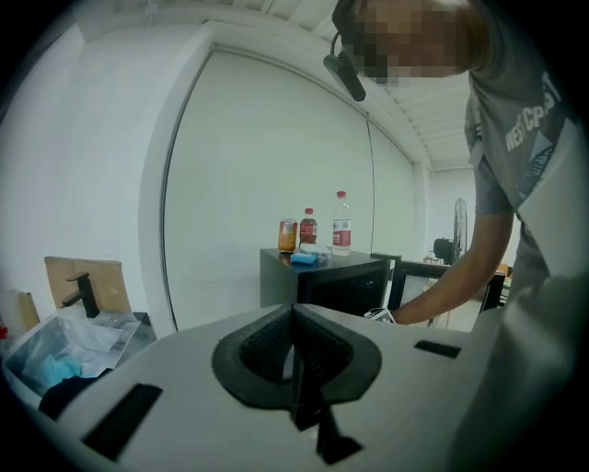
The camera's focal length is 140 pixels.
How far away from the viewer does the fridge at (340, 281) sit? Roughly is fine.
33 cm
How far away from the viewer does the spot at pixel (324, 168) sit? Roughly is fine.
101 cm
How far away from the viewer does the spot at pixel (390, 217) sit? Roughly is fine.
158 cm
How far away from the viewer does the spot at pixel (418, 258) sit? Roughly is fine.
215 cm
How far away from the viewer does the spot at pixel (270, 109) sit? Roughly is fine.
77 cm
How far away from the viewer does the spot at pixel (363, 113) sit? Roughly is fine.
124 cm
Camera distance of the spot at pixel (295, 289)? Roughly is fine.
28 cm
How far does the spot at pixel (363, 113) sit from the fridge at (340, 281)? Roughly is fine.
195 cm
